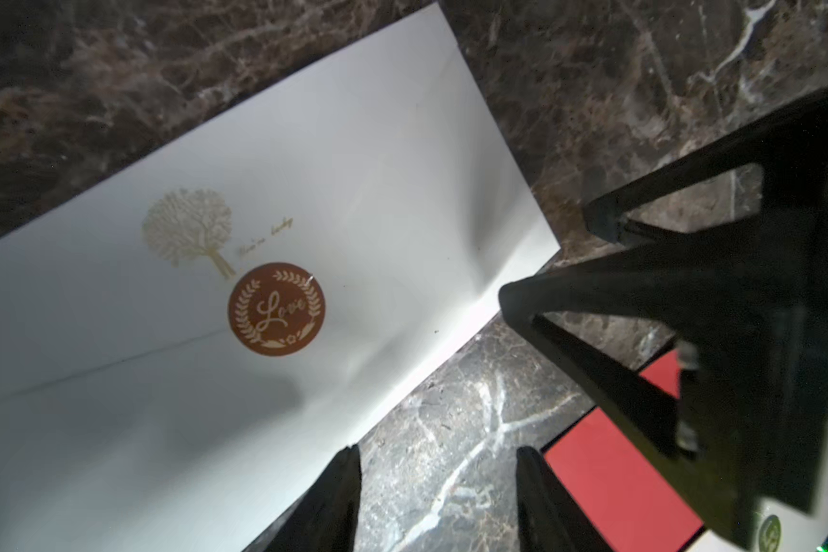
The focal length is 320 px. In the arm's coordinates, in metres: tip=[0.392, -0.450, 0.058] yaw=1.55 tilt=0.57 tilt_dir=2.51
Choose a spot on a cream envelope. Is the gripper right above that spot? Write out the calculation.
Cream envelope: pixel (159, 429)
Where the gripper would land: (400, 413)
Error right in the image ≈ -0.079 m
Error up in the image ≈ 0.006 m, after correcting for the viewing angle (in raw pixels, the point is below the landing spot)
Image right, in the arm's axes = (cos(yaw), sin(yaw)) = (cos(1.55), sin(1.55)) = (0.021, 1.000)
Image up, in the arm's axes = (-sin(yaw), cos(yaw)) = (-1.000, 0.021)
Move = error right × image right + error up × image up = -0.079 × (0.021, 1.000) + 0.006 × (-1.000, 0.021) = (-0.008, -0.079) m
Target = tip + move = (0.392, -0.450) + (-0.008, -0.079) = (0.384, -0.529) m
Distance to move = √((-0.008)² + (-0.079)²) = 0.079 m
Lined up (within 0.02 m)? 0.079 ≥ 0.02, so no
